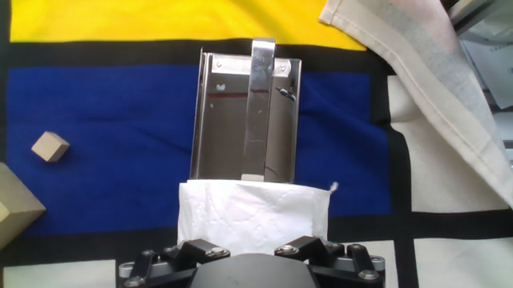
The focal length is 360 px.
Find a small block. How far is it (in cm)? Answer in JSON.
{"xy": [49, 147], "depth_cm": 32.5}
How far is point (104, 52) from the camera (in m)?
0.359
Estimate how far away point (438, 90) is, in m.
0.328
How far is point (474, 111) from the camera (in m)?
0.322
